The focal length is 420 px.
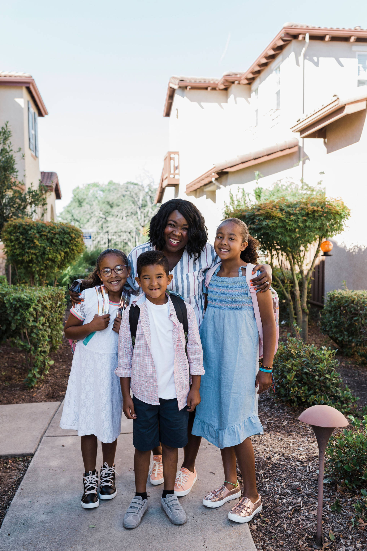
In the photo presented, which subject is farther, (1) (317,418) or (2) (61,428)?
(2) (61,428)

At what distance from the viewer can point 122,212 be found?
29609 mm

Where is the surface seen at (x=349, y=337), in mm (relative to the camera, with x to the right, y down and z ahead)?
(2217, 831, 5559)

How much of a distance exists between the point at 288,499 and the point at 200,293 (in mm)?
1379

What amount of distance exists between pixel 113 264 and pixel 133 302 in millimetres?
309

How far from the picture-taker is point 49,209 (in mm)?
19484

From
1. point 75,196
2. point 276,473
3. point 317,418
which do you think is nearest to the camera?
point 317,418

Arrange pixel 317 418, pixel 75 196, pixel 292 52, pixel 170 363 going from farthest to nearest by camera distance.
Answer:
pixel 75 196
pixel 292 52
pixel 170 363
pixel 317 418

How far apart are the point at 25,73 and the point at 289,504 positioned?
48.9ft

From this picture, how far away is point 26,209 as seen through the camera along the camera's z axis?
9.22 meters

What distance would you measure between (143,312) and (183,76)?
1531 cm

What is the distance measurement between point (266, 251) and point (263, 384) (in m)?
5.79

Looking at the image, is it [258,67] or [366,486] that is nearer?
[366,486]

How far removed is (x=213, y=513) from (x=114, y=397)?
2.98 ft

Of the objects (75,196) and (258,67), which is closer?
(258,67)

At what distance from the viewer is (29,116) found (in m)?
14.3

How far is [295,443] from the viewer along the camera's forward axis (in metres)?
3.30

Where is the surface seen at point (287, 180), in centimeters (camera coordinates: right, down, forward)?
(243, -222, 976)

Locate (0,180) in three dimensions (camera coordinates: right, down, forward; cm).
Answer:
(-346, -180, 791)

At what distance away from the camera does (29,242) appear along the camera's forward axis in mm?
7238

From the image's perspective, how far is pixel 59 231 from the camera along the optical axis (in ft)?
24.6

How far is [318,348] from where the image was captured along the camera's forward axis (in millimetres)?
6152

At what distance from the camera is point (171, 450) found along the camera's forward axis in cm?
250
